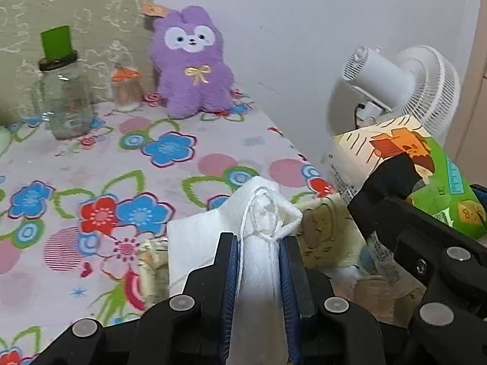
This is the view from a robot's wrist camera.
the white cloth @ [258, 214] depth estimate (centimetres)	12.2
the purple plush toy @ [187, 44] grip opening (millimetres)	118
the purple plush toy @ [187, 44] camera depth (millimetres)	520
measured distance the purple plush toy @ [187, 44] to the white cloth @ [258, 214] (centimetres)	47.3
